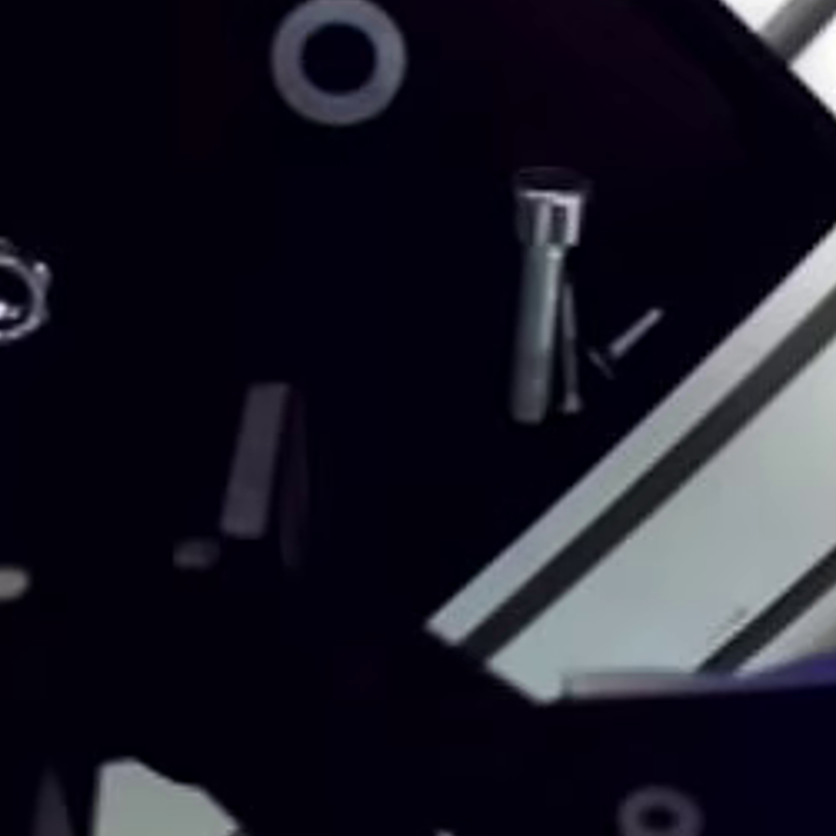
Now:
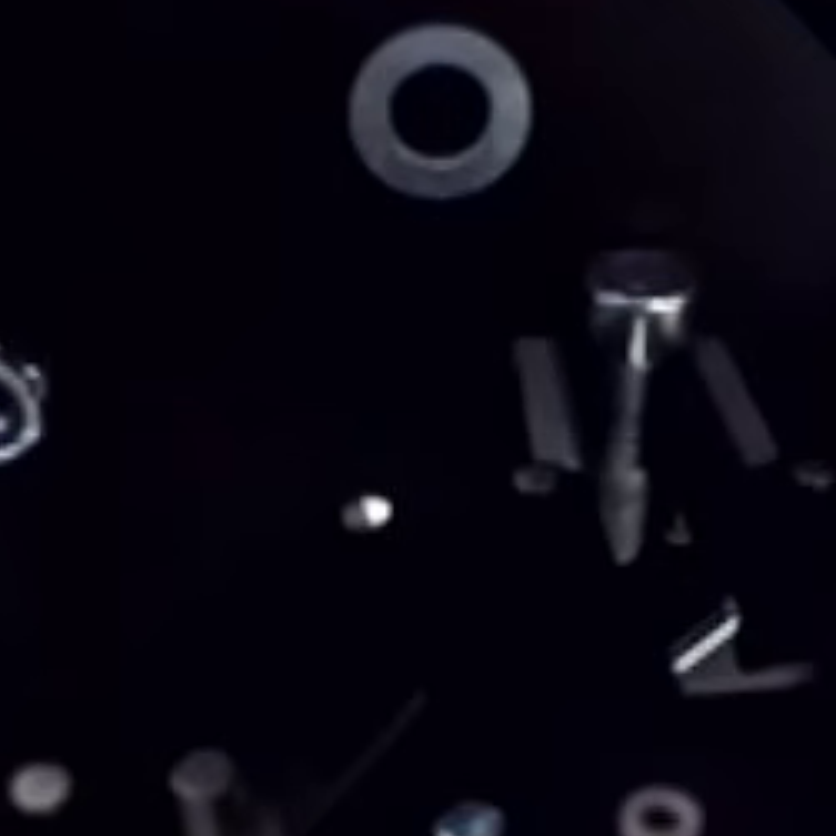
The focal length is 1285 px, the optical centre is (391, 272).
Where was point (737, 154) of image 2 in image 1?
[567, 86]
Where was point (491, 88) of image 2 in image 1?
[376, 40]
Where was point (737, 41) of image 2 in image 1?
out of view
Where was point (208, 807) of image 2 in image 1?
on the gripper
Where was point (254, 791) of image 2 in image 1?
on the gripper
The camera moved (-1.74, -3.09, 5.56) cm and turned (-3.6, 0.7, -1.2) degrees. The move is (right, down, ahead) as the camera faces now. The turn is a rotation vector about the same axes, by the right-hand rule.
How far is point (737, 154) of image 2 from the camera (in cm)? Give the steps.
Match in image 1: (567, 86)
Lens distortion: too large to triangulate
Depth ~ 16.8 cm
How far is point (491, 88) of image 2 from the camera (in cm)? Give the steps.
Match in image 1: (376, 40)
Lens distortion: small
Corrected for the turn = (376, 40) rotated by (3.6, -0.7, 1.2) degrees = (366, -45)
Parallax in y = -45 - 88 = -133 px
Pixels from centre = -45 - 272 = -317 px
Depth = (focal length * move down - pixels from centre * move ahead) / parallax = (1285 * (-3.09) - (-317) * 5.56) / (-133) = (-3970.65 - (-1762.52)) / (-133) = -2208.13 / (-133) = 16.6 cm
